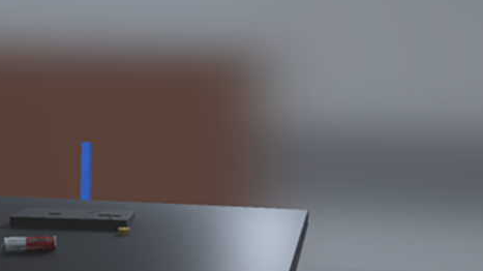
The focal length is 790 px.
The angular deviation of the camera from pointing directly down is 88°.
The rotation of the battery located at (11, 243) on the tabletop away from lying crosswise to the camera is 23°.
